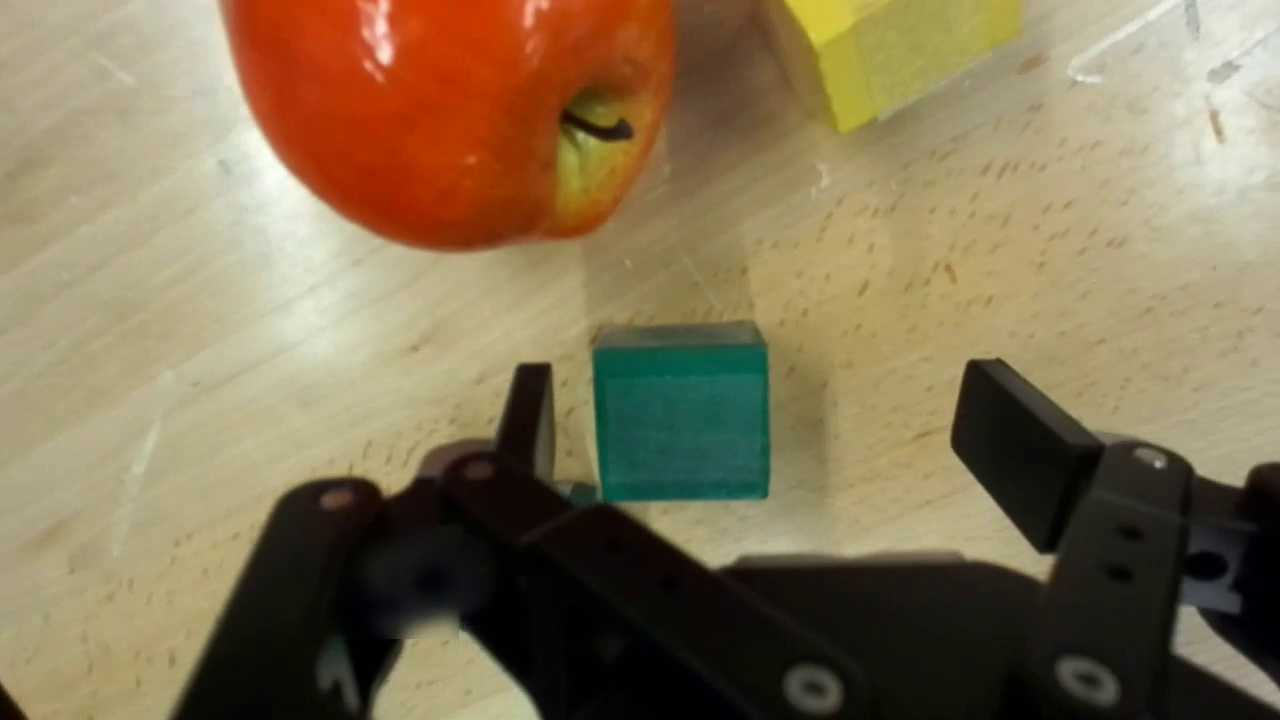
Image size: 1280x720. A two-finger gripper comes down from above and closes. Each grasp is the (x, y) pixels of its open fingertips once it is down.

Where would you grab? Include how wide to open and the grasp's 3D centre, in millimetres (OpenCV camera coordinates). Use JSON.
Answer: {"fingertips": [[561, 400], [803, 394]], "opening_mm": 62, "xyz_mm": [10, 8, 187]}

